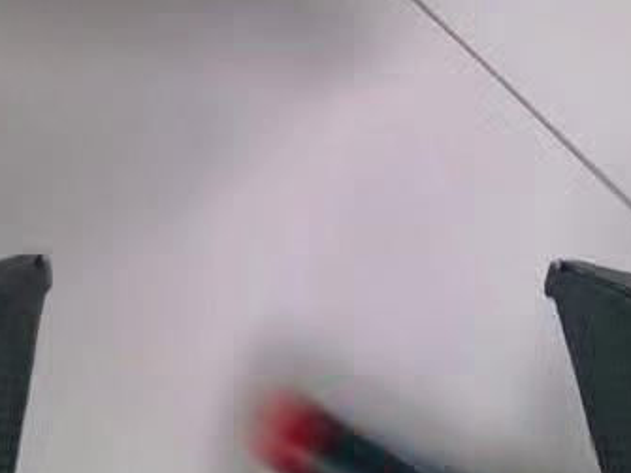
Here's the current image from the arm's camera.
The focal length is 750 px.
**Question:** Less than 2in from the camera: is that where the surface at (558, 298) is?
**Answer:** No.

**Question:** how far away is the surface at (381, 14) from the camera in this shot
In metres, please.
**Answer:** Approximately 0.24m.

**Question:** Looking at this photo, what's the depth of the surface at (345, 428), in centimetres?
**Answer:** Approximately 18cm.

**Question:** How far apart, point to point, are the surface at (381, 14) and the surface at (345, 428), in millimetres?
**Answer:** Approximately 131mm.

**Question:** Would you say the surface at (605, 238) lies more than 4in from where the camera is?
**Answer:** Yes.

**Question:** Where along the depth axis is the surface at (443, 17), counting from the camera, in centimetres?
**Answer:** Approximately 25cm.

